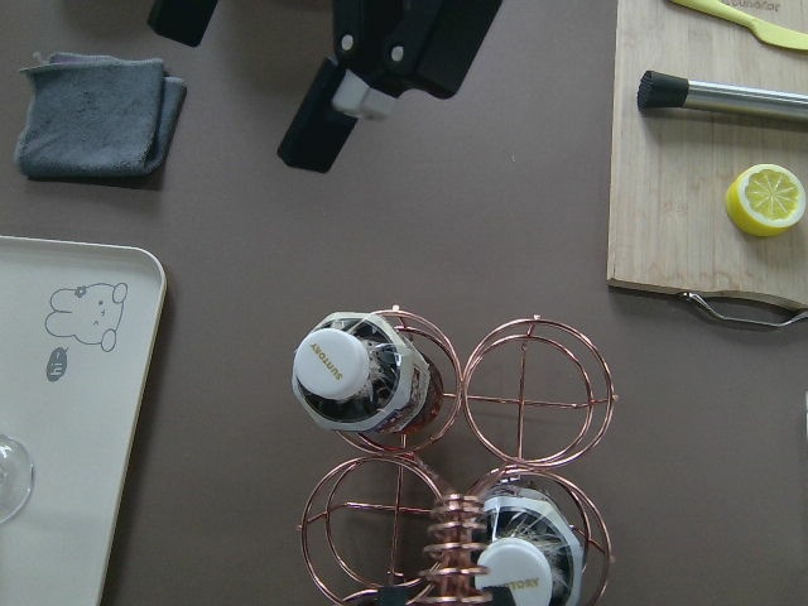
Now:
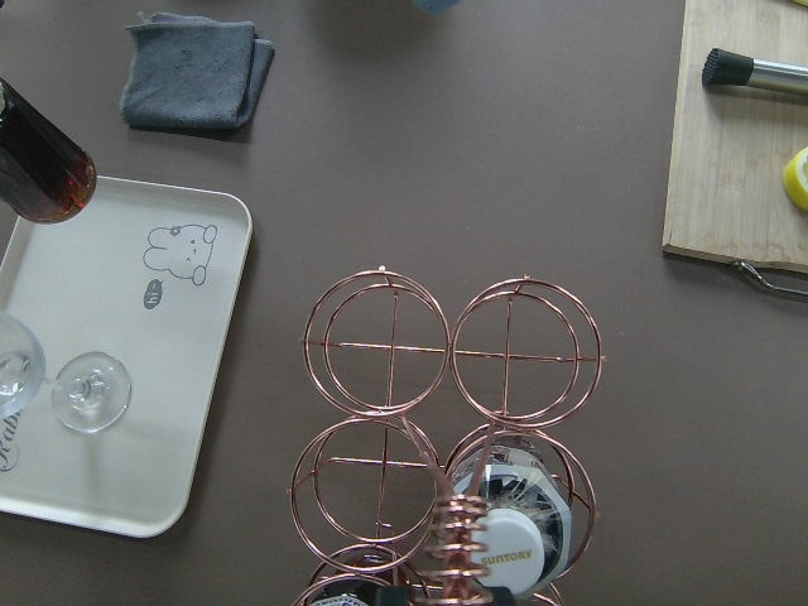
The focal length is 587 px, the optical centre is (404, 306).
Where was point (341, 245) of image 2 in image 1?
[266, 297]
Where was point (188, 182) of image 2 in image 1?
[94, 236]
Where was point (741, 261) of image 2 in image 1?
[689, 293]
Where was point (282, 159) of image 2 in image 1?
[197, 206]
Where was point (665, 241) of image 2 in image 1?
[610, 275]
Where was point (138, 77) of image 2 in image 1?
[35, 124]
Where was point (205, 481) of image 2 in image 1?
[121, 574]
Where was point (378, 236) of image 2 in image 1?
[305, 285]
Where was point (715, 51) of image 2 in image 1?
[648, 73]
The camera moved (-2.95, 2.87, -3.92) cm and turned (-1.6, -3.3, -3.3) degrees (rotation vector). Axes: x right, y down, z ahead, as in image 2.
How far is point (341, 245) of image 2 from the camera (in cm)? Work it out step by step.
In image 1: (266, 297)
Lens distortion: small
Without the rotation = (266, 297) rotated by (1.6, 3.3, 3.3) degrees = (302, 274)
Disparity in x = 302 - 341 = -39 px
Pixels from centre = 302 - 404 = -102 px
Depth = (focal length * move right - pixels from centre * move ahead) / disparity = (587 * (-2.95) - (-102) * (-3.92)) / (-39) = (-1731.65 - 399.84) / (-39) = -2131.49 / (-39) = 54.7 cm
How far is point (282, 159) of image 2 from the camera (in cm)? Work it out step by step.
In image 1: (197, 206)
Lens distortion: small
Without the rotation = (197, 206) rotated by (1.6, 3.3, 3.3) degrees = (240, 180)
Disparity in x = 240 - 282 = -42 px
Pixels from centre = 240 - 404 = -164 px
Depth = (focal length * move right - pixels from centre * move ahead) / disparity = (587 * (-2.95) - (-164) * (-3.92)) / (-42) = (-1731.65 - 642.88) / (-42) = -2374.53 / (-42) = 56.5 cm
